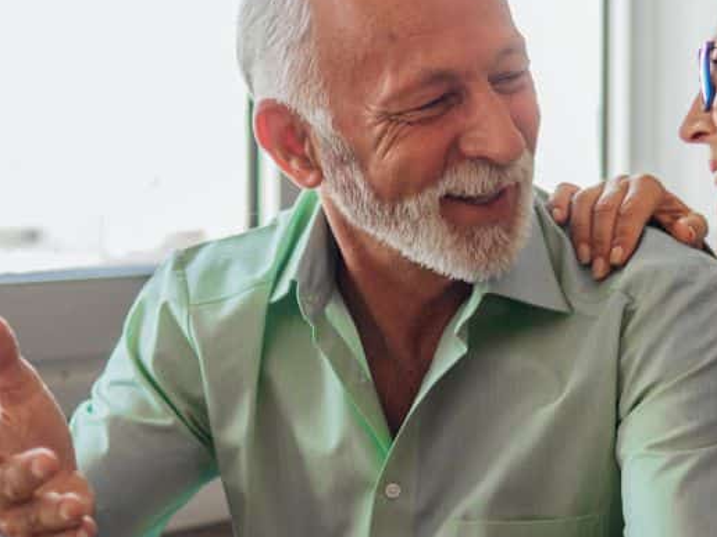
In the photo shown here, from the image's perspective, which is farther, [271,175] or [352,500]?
[271,175]

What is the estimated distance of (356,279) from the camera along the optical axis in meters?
2.00

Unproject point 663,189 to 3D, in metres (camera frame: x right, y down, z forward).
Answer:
(0.33, -0.09, 2.00)

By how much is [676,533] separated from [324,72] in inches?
25.0

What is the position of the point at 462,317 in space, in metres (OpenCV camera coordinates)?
(0.11, 0.05, 1.88)

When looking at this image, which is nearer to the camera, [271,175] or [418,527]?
[418,527]

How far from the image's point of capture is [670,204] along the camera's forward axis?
2006 mm

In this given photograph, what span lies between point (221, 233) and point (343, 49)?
112 cm

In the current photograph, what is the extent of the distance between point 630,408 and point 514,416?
119 millimetres

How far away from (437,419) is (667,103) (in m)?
2.28

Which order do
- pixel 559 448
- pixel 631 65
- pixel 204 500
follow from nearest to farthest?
pixel 559 448
pixel 204 500
pixel 631 65

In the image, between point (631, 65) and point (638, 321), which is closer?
point (638, 321)

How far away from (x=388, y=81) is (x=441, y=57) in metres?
0.06

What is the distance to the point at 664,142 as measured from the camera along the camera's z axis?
13.2 ft

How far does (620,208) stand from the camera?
1.97 m

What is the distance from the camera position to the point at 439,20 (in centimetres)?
191

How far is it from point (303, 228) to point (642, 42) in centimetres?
216

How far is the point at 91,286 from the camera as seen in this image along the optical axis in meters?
2.73

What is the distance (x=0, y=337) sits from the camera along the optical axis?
5.31ft

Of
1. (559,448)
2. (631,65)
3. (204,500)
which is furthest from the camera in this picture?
(631,65)

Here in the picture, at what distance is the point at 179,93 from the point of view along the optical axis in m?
2.96

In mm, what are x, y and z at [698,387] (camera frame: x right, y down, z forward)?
(330, 116, 1781)

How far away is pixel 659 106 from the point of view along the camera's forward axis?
403cm
